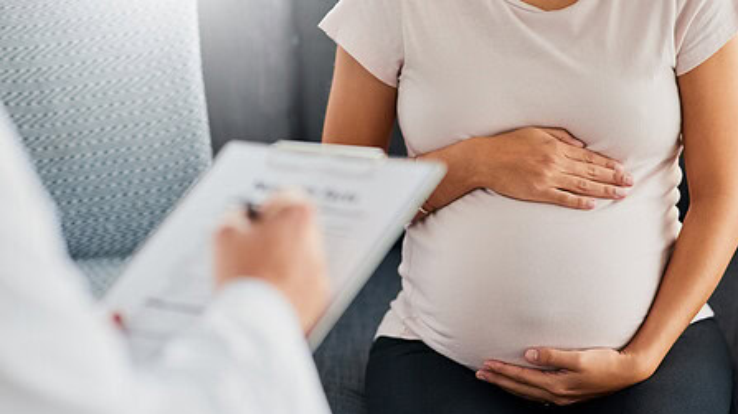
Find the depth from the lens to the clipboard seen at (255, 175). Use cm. 124.4
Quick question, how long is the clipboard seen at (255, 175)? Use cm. 29.0
